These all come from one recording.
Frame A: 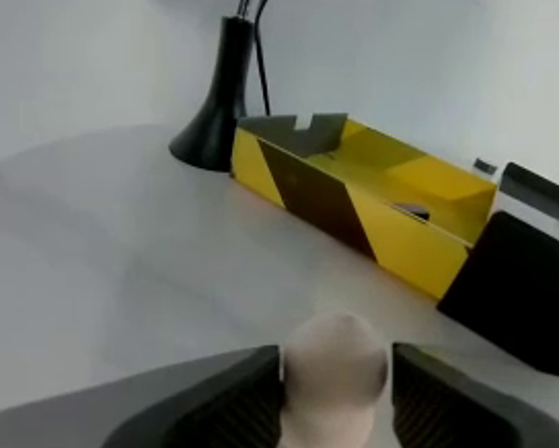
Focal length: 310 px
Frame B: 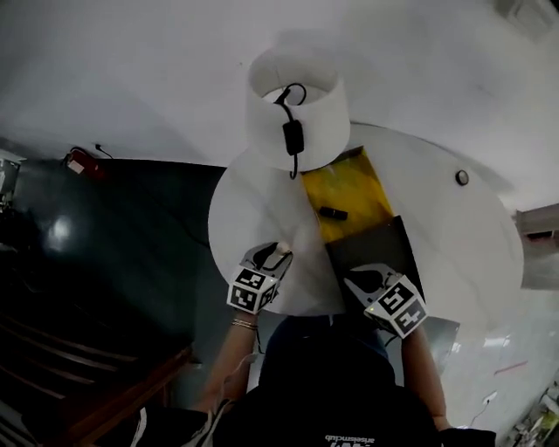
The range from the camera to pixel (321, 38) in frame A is 420 millimetres.
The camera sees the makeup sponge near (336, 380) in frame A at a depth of 93 millimetres.
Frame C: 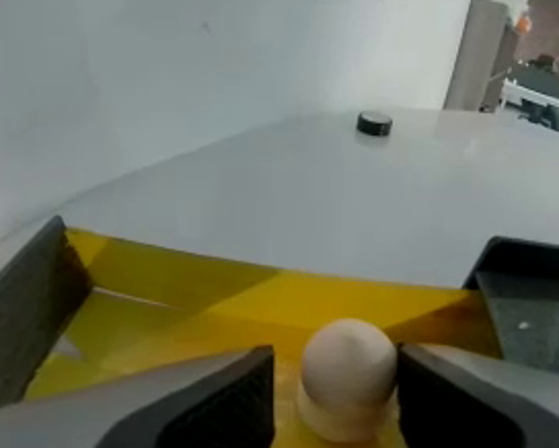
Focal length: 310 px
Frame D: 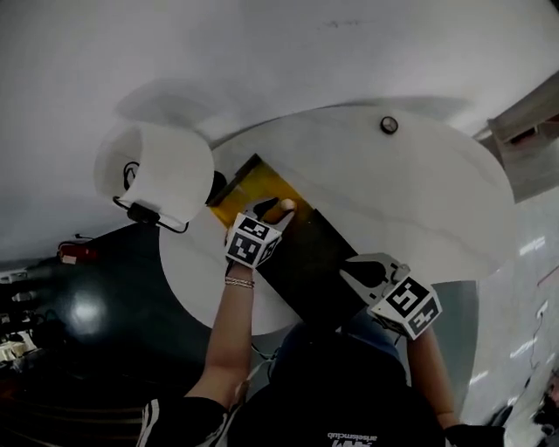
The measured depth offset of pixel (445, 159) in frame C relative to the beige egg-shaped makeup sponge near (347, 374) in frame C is 246 millimetres.
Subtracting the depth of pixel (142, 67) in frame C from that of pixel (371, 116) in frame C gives 153 millimetres.
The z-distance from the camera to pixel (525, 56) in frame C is 3828 millimetres.
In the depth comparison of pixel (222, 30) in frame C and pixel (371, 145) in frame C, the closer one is pixel (222, 30) in frame C.
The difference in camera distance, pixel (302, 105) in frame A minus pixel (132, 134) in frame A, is 146 millimetres.
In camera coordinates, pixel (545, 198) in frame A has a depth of 254 millimetres.
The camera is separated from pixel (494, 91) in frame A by 571 millimetres.
